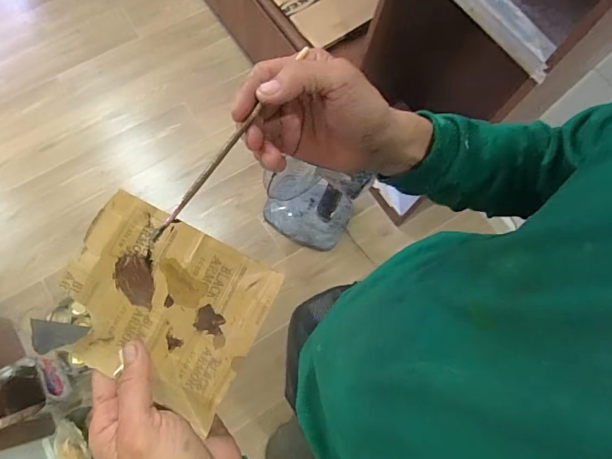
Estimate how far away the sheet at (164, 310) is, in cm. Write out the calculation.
Opposite edges: (71, 264), (245, 357)
Actual size ≈ 13.5 cm
Apparent size = √((245 − 71)² + (357 − 264)²) = 197 px
Focal length ≈ 400 px
Distance = focal length × actual size / apparent size = 400 × 13.5 / 197 = 27.4 cm
